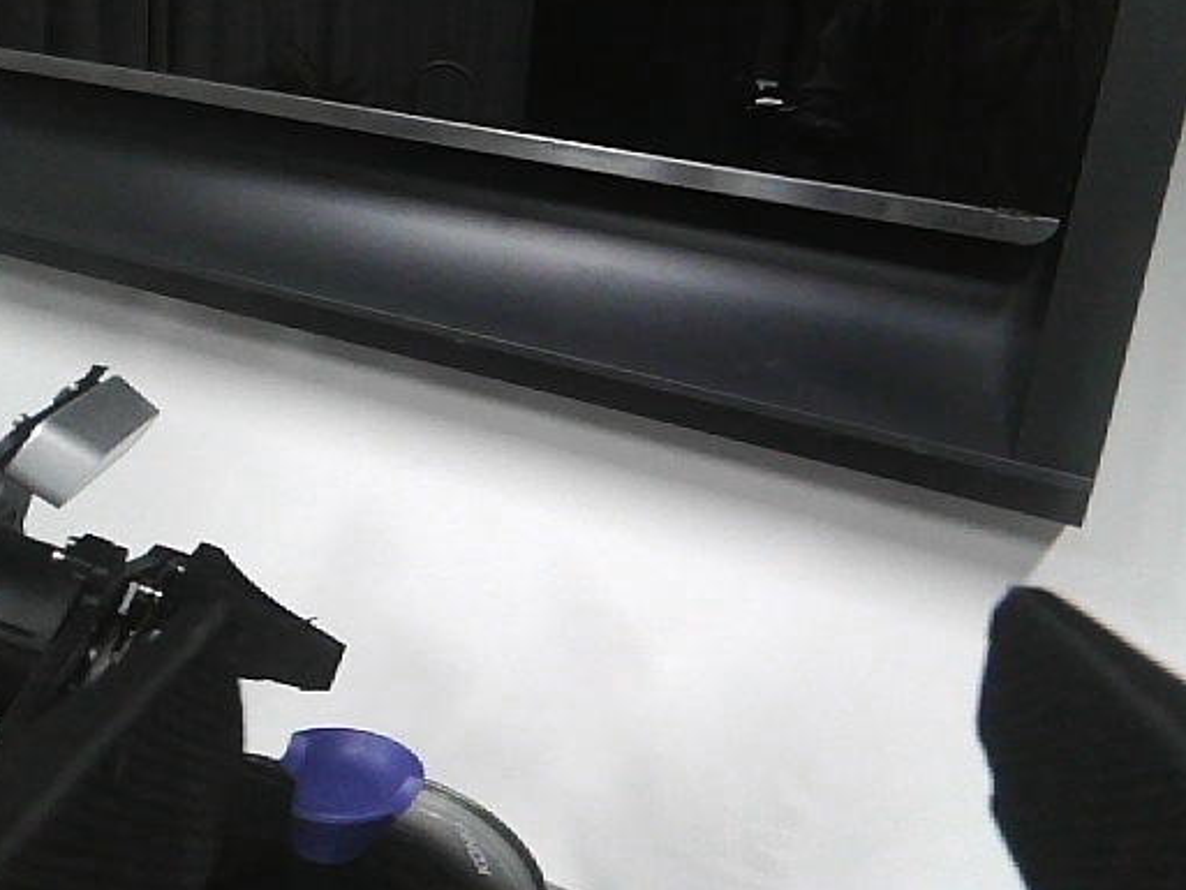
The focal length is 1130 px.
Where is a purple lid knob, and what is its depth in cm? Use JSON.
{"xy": [359, 777], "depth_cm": 42.7}
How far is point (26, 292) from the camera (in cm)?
81.4
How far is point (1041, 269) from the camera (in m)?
0.523
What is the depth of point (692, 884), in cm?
66.6
